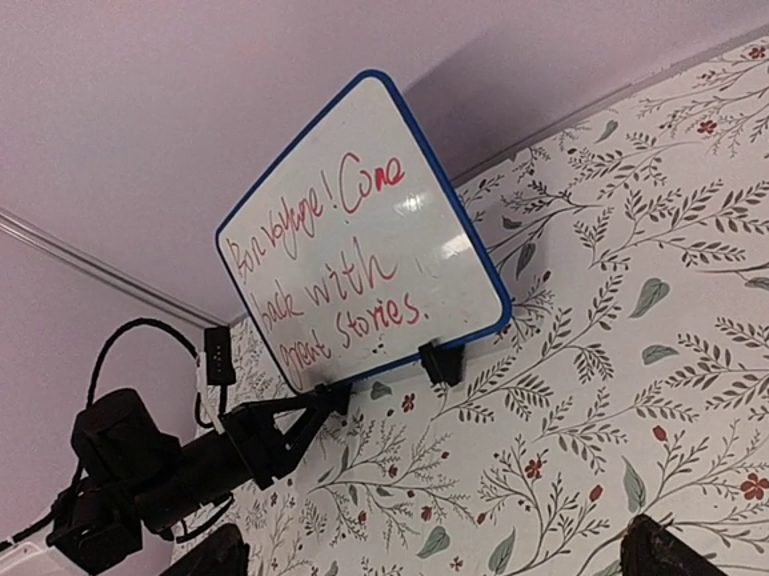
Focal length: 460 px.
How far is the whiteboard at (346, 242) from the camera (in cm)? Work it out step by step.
Real size: about 20.8 cm
Opposite edges: (293, 142), (409, 361)
Size in pixels = sqrt((409 - 293)^2 + (361 - 142)^2) = 248 px
Distance from the camera = focal length * real size / size in pixels = 460 * 20.8 / 248 = 38.6 cm
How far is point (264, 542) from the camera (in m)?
0.463
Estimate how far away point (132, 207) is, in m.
0.594
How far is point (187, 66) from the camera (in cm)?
38.0
